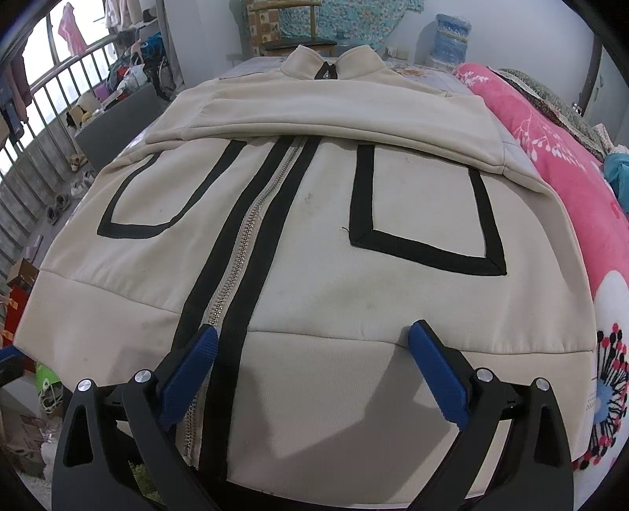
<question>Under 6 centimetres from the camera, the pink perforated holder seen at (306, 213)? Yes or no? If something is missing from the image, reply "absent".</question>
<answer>absent</answer>
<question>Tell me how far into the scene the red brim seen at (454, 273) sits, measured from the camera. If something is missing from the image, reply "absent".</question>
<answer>absent</answer>
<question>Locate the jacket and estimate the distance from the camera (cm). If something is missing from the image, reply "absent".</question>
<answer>(315, 244), 14.5 centimetres</answer>
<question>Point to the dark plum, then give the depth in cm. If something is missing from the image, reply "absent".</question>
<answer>absent</answer>
